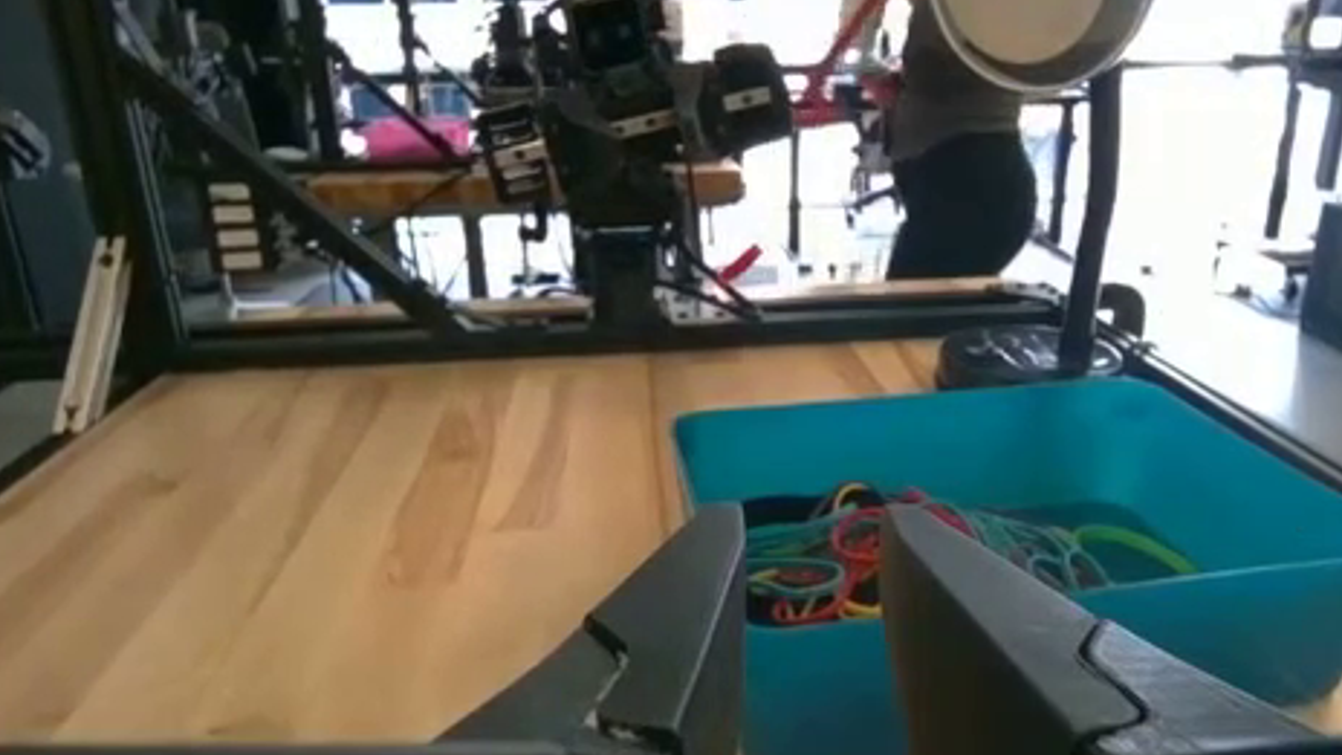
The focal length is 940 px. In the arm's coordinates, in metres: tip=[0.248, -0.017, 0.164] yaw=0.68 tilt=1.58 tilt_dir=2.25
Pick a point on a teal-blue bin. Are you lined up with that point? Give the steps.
Teal-blue bin: pixel (1077, 444)
Spot straight below the gripper: below the image
Gap right in the image ≈ 0.166 m
Gap up in the image ≈ 0.369 m
Image right, in the arm's axes = (cos(yaw), sin(yaw)) = (cos(0.68), sin(0.68)) = (0.778, 0.629)
Image up, in the arm's axes = (-sin(yaw), cos(yaw)) = (-0.629, 0.778)
Move = gap right × image right + gap up × image up = 0.166 × (0.778, 0.629) + 0.369 × (-0.629, 0.778) = (-0.103, 0.391) m
Goal = tip + move = (0.248, -0.017) + (-0.103, 0.391) = (0.145, 0.374) m
Length of the move = √((-0.103)² + 0.391²) = 0.404 m
Lined up (within 0.02 m)? 0.404 ≥ 0.02, so no
